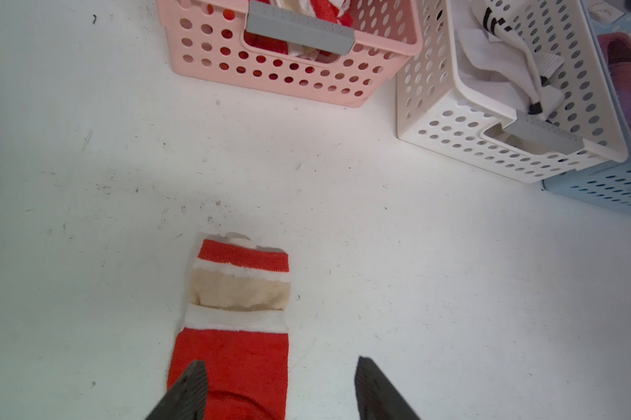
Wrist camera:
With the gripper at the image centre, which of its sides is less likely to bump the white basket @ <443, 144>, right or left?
left
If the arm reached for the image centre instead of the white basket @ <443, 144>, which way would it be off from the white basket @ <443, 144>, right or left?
left
